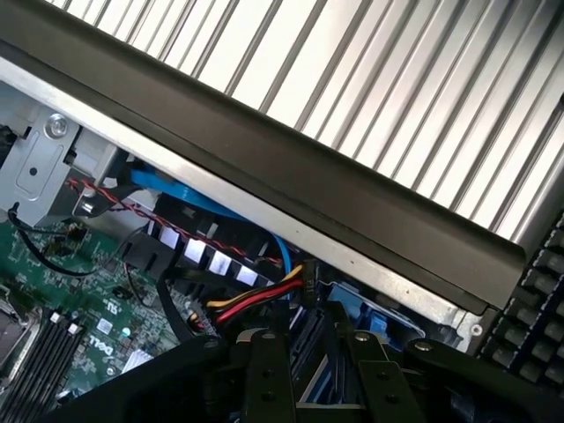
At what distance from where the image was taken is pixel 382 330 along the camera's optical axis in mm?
185

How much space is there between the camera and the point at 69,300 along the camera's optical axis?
0.337 metres

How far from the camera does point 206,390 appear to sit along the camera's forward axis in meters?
0.092

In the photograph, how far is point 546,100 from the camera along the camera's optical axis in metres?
0.315

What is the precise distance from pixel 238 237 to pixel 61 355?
247mm

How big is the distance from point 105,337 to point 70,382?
5.7 centimetres

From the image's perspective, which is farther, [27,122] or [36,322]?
[36,322]

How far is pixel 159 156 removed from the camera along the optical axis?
17.0 cm

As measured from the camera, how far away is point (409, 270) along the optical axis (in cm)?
15.6

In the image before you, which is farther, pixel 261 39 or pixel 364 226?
pixel 261 39

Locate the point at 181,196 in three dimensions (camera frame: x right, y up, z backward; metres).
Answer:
(-0.051, 0.009, -0.175)

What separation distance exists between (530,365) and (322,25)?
0.354 meters

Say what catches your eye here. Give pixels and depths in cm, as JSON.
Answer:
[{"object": "case wall", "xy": [307, 185], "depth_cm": 16.0}, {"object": "disk", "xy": [306, 348], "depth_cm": 17.9}]

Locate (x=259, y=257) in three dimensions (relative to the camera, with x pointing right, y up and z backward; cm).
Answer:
(-1.5, -2.8, -22.9)

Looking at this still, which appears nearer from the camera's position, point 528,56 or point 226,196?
point 226,196

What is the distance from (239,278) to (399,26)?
28.4 cm

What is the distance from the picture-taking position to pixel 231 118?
0.542ft

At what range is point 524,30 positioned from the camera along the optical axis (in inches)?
12.56
